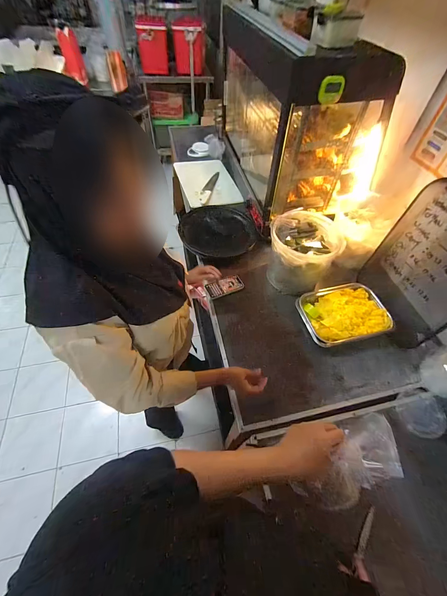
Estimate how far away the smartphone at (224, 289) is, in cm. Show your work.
Edges: (206, 293), (241, 281)
Real size across the view ≈ 14.8 cm
Size in pixels = √((241 - 206)² + (293 - 281)²) = 37 px
Focal length ≈ 250 px
Distance = focal length × real size / size in pixels = 250 × 14.8 / 37 = 100.0 cm
